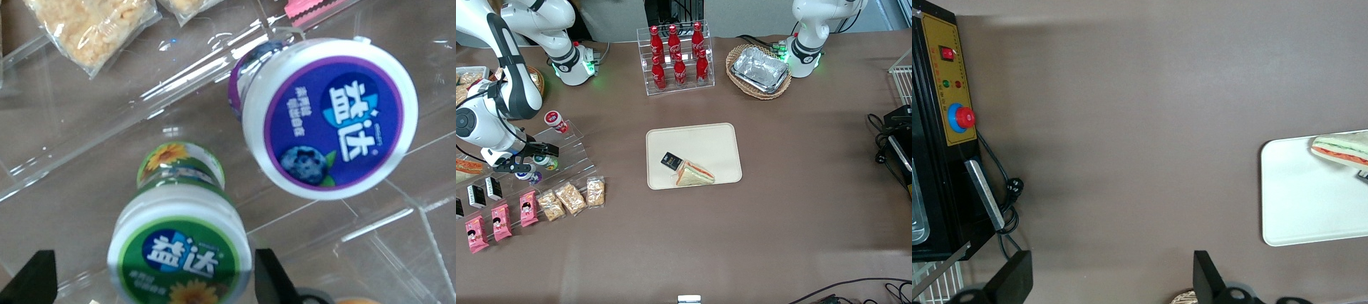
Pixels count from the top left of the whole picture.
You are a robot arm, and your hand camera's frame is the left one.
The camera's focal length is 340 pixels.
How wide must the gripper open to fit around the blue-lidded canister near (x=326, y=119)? 56 millimeters
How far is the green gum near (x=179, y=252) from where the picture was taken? 124 millimeters
